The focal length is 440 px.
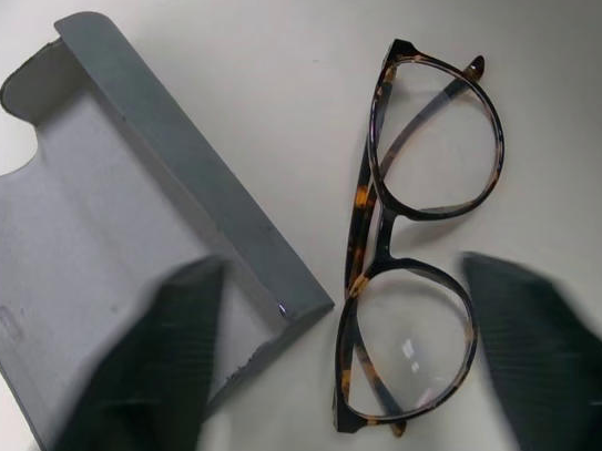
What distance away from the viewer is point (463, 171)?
140mm

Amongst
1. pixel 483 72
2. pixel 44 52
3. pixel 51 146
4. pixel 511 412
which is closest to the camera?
pixel 511 412

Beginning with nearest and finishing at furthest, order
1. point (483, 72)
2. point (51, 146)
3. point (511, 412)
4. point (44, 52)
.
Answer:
point (511, 412), point (483, 72), point (44, 52), point (51, 146)

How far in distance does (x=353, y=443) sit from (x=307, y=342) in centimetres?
3.7

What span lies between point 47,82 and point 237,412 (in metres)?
0.159

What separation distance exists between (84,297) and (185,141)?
0.083m

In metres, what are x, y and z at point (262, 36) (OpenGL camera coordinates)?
(-0.015, 0.074, -0.170)

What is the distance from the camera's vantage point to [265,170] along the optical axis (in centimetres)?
16.5

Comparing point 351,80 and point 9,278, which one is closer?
point 351,80

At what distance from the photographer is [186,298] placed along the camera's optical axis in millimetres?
81

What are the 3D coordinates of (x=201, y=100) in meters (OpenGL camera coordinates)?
(-0.040, 0.051, -0.177)

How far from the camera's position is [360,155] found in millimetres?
152

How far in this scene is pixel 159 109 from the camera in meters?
0.158

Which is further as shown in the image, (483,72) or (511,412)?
(483,72)

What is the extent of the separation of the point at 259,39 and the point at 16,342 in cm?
16.4

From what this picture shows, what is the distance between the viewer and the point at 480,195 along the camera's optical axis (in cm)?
13.7

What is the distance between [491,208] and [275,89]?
8.9 centimetres

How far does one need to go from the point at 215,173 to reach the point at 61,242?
3.57 inches

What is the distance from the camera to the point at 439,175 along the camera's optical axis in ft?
0.468

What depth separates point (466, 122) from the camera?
0.461 feet

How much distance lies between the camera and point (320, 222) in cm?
15.6

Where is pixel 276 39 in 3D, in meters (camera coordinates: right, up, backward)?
(-0.009, 0.072, -0.167)

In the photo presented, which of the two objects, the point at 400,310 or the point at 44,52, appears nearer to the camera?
the point at 400,310
